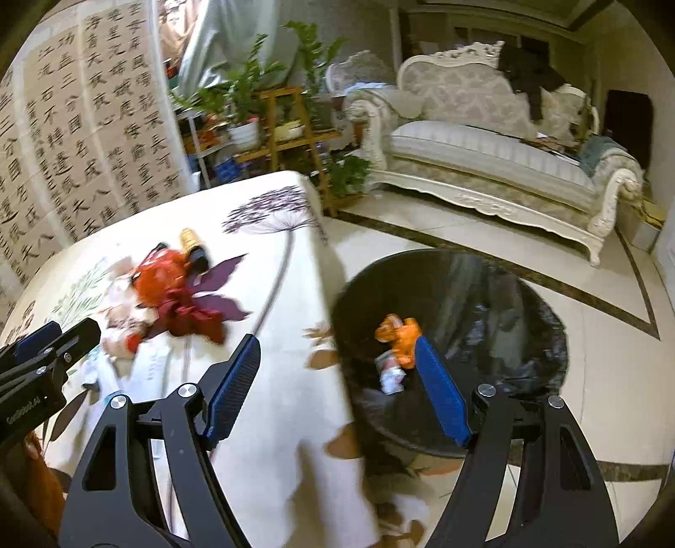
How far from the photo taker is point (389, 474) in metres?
0.245

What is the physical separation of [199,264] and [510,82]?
2.080 meters

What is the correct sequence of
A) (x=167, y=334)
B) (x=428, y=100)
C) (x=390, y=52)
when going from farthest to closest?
(x=390, y=52)
(x=428, y=100)
(x=167, y=334)

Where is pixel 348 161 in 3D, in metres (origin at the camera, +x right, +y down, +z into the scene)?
(0.057, -0.644, 1.417)

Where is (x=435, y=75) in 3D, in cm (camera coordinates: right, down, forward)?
(73.2, -149.1, 145.5)

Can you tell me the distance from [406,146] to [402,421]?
1.436 metres

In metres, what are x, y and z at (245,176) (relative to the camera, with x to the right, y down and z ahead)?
(-0.565, -0.581, 1.434)

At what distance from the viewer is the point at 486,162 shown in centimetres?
110.1

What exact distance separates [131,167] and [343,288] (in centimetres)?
101.7

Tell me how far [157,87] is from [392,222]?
1.355m

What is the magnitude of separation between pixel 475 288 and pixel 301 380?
27.7cm

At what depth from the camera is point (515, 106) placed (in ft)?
3.973

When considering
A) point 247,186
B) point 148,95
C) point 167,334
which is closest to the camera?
point 167,334

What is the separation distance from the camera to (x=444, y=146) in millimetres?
1189

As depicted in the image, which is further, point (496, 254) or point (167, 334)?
point (496, 254)

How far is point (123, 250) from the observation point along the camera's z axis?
30.0 centimetres

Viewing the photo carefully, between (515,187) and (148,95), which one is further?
(515,187)

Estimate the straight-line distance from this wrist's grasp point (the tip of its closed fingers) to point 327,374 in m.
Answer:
0.033

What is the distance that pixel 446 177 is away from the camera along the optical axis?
131.9 cm

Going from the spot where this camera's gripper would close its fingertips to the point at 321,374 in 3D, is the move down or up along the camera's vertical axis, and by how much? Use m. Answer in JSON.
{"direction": "down", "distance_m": 0.026}

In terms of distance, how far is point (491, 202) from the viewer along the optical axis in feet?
4.059

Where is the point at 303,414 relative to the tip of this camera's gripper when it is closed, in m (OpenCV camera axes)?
(-0.021, 0.044, 0.002)

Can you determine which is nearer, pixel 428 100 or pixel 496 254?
pixel 496 254

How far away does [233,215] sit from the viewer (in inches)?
12.53

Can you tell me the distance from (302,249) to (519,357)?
0.292m

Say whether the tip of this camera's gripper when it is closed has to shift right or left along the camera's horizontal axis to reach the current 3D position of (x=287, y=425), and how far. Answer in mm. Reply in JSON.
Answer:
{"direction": "left", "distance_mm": 29}

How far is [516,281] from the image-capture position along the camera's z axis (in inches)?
11.28
